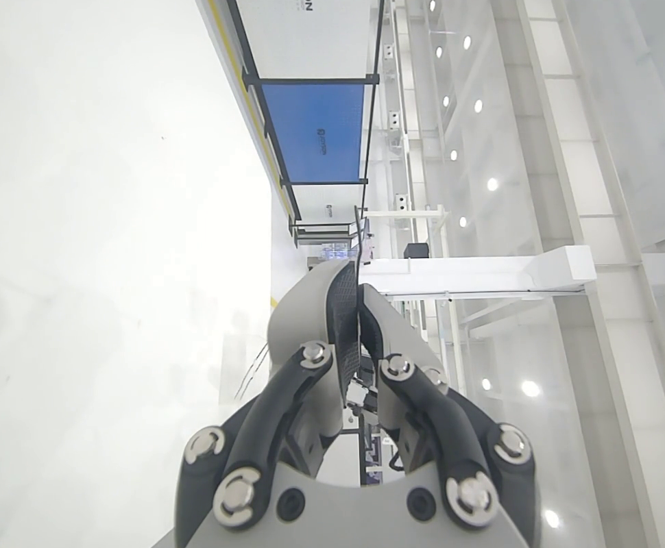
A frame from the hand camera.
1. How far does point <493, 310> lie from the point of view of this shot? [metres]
4.603 m.
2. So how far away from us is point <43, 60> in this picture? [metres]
0.193 m.
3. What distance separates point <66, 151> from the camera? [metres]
0.208 m.
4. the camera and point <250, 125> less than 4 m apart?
Yes.
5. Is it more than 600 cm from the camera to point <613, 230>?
No.
